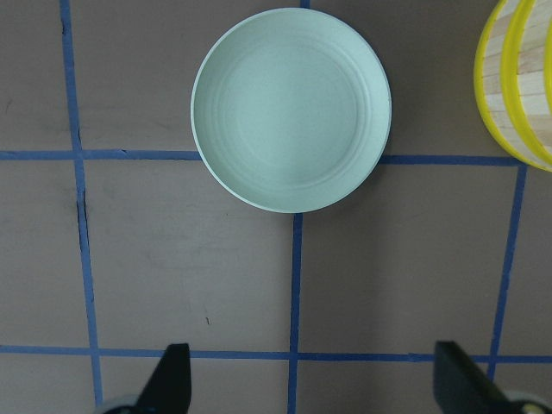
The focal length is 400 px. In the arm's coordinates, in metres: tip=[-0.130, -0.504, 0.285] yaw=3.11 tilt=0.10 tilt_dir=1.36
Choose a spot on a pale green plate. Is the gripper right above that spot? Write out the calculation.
Pale green plate: at (291, 97)
Going straight down, the gripper lands at: (294, 213)
Gap right in the image ≈ -0.002 m
Gap up in the image ≈ 0.119 m
Image right, in the arm's axes = (cos(yaw), sin(yaw)) = (cos(3.11), sin(3.11)) = (-1.000, 0.032)
Image up, in the arm's axes = (-sin(yaw), cos(yaw)) = (-0.032, -1.000)
Move = gap right × image right + gap up × image up = -0.002 × (-1.000, 0.032) + 0.119 × (-0.032, -1.000) = (-0.002, -0.119) m
New position = tip + move = (-0.130, -0.504) + (-0.002, -0.119) = (-0.132, -0.623) m
Length of the move = √((-0.002)² + (-0.119)²) = 0.119 m
Lined up (within 0.02 m)? 0.119 ≥ 0.02, so no
